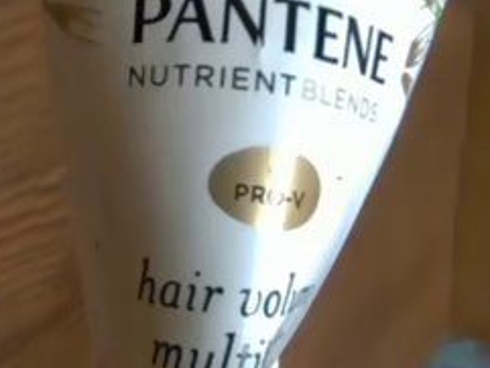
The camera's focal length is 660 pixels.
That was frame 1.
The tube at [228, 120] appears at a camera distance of 7 centimeters.
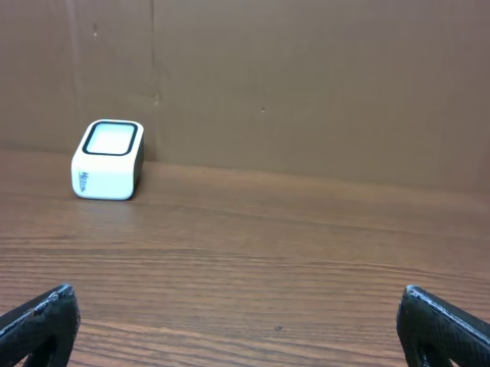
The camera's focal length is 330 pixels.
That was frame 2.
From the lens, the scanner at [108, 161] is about 47 centimeters away.
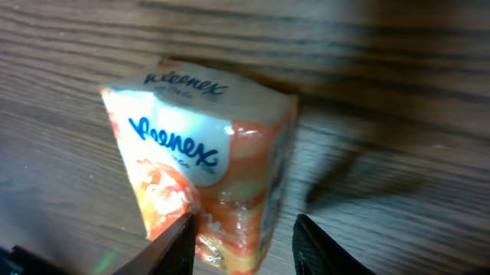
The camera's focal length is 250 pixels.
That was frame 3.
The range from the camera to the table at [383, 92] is 7 centimeters.
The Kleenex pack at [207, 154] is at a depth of 7 centimeters.
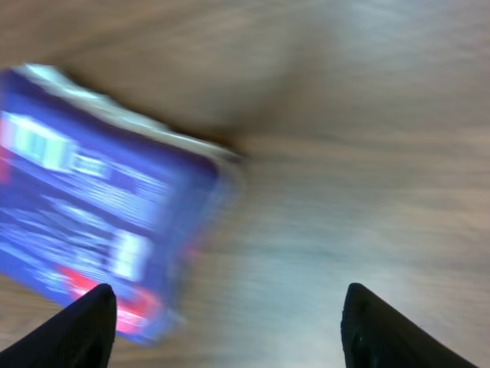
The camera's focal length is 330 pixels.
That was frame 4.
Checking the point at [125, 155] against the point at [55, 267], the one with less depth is the point at [125, 155].
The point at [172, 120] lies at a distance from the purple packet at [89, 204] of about 7 centimeters.
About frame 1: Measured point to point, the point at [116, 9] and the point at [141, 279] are 3 centimeters apart.
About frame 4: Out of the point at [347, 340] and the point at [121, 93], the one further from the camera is the point at [121, 93].
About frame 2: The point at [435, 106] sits 57 centimeters from the camera.
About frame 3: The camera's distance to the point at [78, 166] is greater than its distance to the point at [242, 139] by 9 centimeters.
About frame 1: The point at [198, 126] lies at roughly 7 centimeters from the camera.
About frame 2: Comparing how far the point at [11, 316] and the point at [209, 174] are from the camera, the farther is the point at [209, 174].
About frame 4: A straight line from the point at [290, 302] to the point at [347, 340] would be 15 centimeters long.
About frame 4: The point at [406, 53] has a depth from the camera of 16 centimeters.
